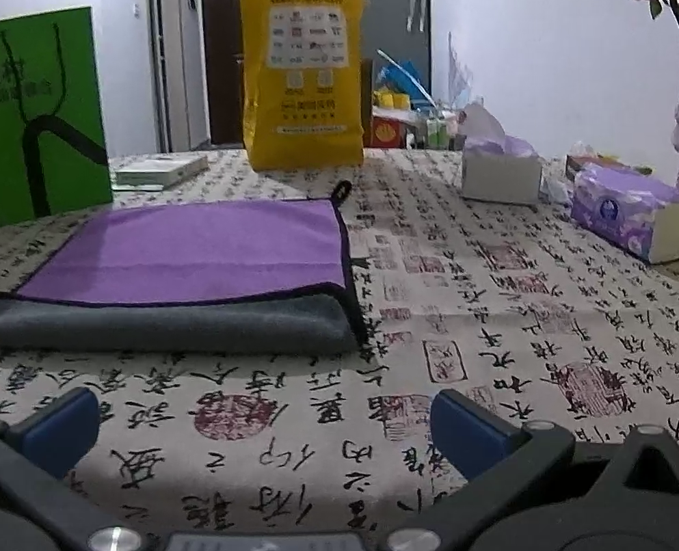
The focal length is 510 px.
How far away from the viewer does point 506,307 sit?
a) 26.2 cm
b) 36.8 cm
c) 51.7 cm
b)
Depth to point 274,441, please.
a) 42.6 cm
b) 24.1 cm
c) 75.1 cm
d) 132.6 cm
b)
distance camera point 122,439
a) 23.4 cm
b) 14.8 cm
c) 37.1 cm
a)
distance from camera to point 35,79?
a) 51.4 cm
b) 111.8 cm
a)
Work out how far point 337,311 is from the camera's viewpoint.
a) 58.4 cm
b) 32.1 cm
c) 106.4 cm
b)
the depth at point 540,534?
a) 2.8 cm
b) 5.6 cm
b)
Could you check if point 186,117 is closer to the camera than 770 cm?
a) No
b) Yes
b)
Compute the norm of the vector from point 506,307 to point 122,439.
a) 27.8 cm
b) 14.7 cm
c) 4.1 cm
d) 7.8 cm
a)
